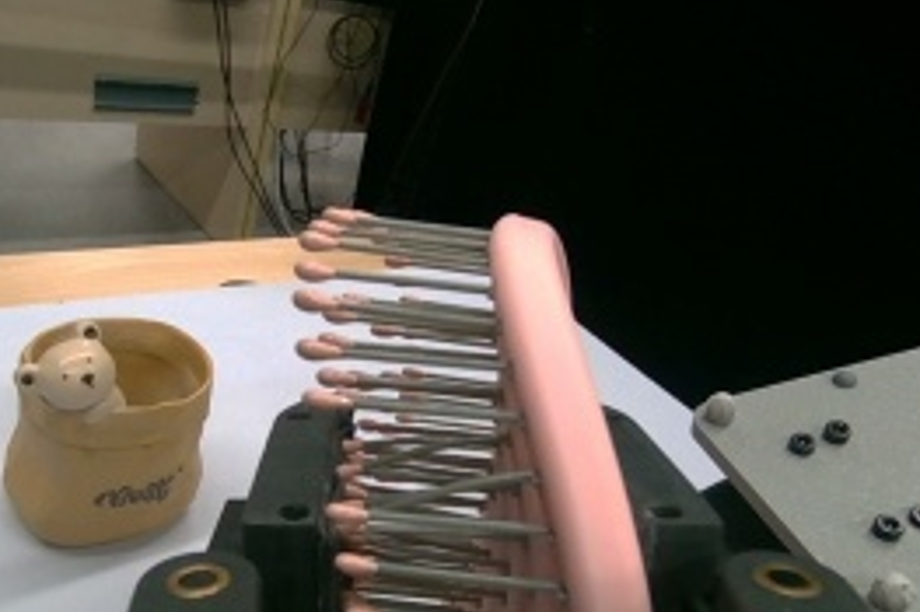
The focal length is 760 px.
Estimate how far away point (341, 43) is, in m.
1.686
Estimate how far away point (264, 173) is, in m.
1.799
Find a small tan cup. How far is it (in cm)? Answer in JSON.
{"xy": [106, 473], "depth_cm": 30.9}
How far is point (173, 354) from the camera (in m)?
0.346
